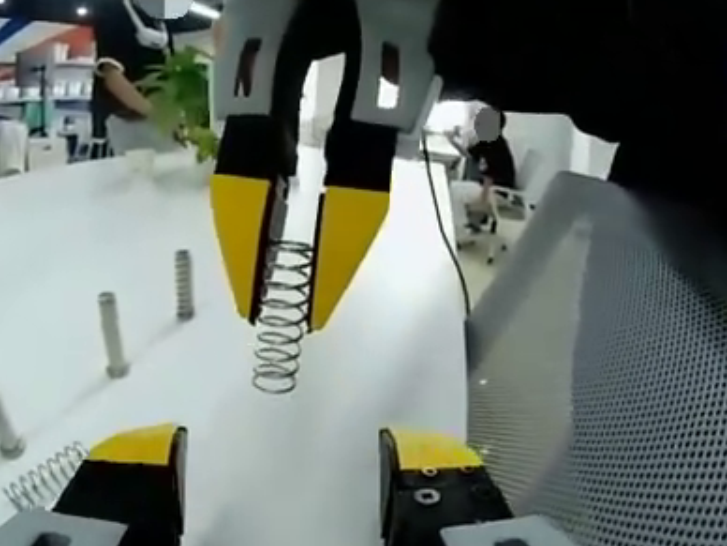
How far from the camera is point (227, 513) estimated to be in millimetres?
151

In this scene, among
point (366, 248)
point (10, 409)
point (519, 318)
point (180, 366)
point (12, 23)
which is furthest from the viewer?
point (12, 23)

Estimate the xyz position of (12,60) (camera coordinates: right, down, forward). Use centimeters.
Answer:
(-361.1, -223.8, 248.8)

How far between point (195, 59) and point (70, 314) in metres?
0.669

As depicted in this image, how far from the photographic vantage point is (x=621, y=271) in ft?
0.706

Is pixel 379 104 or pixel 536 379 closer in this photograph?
pixel 379 104

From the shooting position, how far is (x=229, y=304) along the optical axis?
1.115 feet

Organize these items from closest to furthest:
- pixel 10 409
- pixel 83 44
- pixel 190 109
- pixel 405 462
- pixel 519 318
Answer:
1. pixel 405 462
2. pixel 10 409
3. pixel 519 318
4. pixel 190 109
5. pixel 83 44

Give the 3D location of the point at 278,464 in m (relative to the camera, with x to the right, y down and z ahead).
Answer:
(-0.041, 0.100, 0.187)

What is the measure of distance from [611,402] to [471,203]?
384.5cm

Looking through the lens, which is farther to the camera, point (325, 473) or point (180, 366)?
point (180, 366)

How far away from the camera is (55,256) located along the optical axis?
0.368 m

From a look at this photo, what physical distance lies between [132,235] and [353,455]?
438mm

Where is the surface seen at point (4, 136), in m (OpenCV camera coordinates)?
(-2.485, -0.949, 1.814)

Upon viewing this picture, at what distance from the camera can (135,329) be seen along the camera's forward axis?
273 mm

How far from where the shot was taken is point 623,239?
0.735ft

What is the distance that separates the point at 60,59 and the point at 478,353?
4928mm

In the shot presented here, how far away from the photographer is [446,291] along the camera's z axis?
0.438 meters

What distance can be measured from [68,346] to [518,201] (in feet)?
14.029

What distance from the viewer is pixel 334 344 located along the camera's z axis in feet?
1.010

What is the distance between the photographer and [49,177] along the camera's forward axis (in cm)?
80.0

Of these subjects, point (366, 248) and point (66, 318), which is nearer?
point (366, 248)

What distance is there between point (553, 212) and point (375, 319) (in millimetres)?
183
